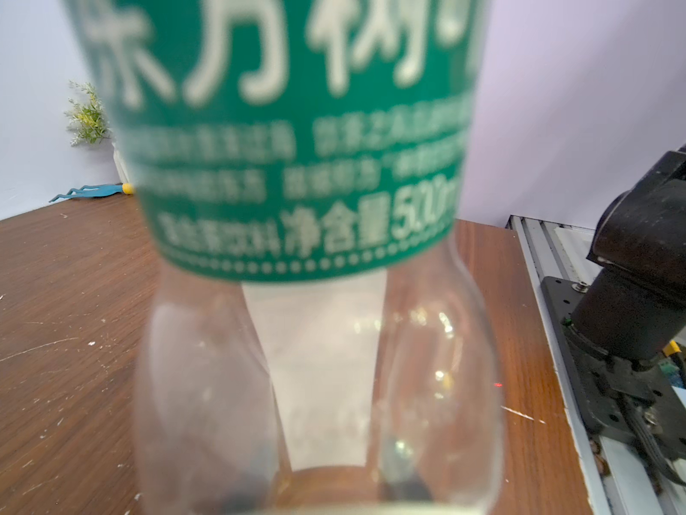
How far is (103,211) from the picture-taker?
1.396ft

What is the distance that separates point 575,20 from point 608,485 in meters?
0.494

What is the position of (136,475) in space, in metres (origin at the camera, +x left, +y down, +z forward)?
(0.121, 0.119, 0.151)

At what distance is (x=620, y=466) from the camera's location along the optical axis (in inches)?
7.78

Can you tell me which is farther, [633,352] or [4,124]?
[4,124]

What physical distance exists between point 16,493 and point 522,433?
315mm

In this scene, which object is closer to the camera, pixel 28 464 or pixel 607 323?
pixel 28 464

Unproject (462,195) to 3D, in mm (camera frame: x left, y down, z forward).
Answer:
(-207, -99, 538)

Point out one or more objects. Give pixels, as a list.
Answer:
- round bottle [307,357]
- green label [290,156]

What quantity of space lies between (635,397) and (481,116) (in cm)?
39.9

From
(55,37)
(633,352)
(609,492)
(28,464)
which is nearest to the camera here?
(28,464)

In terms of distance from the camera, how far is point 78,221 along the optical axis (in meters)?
0.396

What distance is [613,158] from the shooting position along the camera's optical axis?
470 millimetres

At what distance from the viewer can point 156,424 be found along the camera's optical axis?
17.1cm

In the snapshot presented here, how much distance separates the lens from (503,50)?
1.469ft

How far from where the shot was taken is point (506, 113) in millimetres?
479

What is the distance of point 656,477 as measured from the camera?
19.5 cm

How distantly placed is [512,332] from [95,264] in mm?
458
